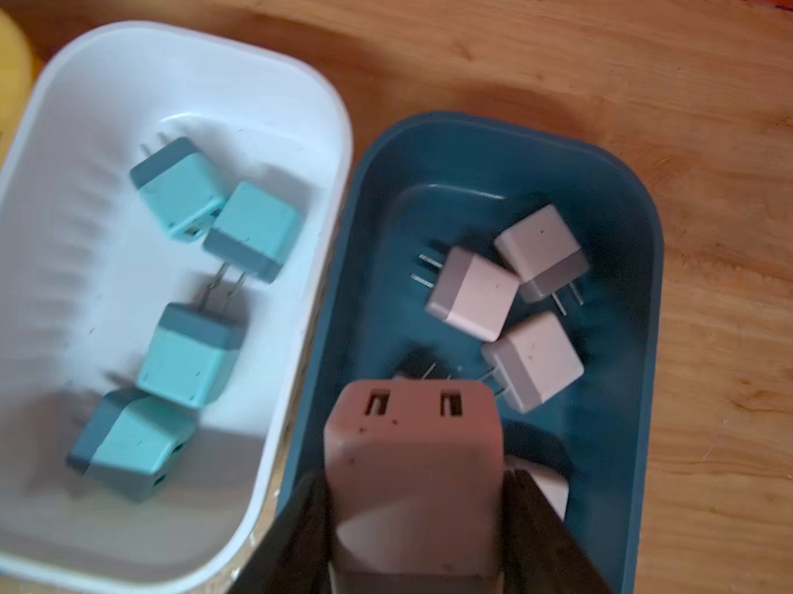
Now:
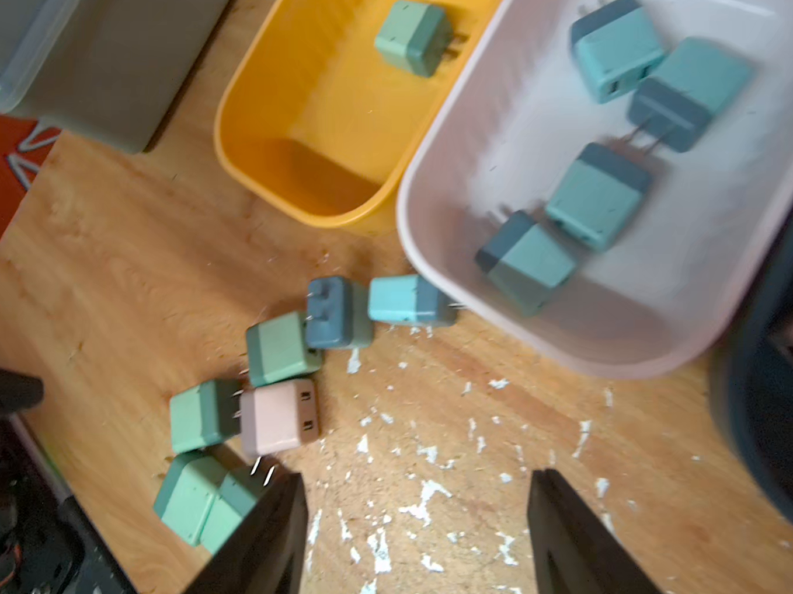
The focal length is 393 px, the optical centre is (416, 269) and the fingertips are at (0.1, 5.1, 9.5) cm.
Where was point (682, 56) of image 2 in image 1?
[238, 202]
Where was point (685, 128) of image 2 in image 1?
[254, 273]
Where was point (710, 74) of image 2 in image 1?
[263, 219]
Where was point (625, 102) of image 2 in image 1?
[201, 247]
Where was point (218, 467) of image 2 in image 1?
out of view
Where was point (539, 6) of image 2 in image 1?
[76, 159]
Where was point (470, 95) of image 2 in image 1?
out of view
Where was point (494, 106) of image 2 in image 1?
[59, 269]
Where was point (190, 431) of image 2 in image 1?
out of view
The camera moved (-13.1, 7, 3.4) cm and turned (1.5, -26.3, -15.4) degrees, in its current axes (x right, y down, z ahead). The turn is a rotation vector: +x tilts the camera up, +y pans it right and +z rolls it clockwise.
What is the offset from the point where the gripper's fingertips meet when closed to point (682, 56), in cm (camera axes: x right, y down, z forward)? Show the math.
In image 1: (238, 202)
Lens distortion: small
With the camera's turn undone = (238, 202) rotated by (-1.5, 26.3, 15.4) degrees = (448, 200)
Shift in x = 448 − 682 = -234 px
Pixels from centre = 448 − 416 = 32 px
Depth = (focal length × move right − pixels from centre × move ahead) ÷ shift = (393 × (-13.1) − 32 × 3.4) ÷ (-234) = (-5148.3 − 108.8) ÷ (-234) = -5257.1 ÷ (-234) = 22.5 cm
Right of the camera ≈ 15.3 cm
Down from the camera ≈ -11.4 cm
Offset = (right, down, depth) − fingertips = (15.3, -11.4, 22.5) − (0.1, 5.1, 9.5) = (15.2, -16.5, 13.0) cm
Between the fingers? no
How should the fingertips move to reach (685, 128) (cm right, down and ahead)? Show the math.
In image 1: (254, 273)
Lens distortion: small
With the camera's turn undone = (254, 273) rotated by (-1.5, 26.3, 15.4) degrees = (444, 266)
Shift in x = 444 − 685 = -241 px
Pixels from centre = 444 − 416 = 28 px
Depth = (focal length × move right − pixels from centre × move ahead) ÷ shift = (393 × (-13.1) − 28 × 3.4) ÷ (-241) = (-5148.3 − 95.2) ÷ (-241) = -5243.5 ÷ (-241) = 21.8 cm
Right of the camera ≈ 15.0 cm
Down from the camera ≈ -7.3 cm
Offset = (right, down, depth) − fingertips = (15.0, -7.3, 21.8) − (0.1, 5.1, 9.5) = (14.9, -12.4, 12.3) cm
Between the fingers? no
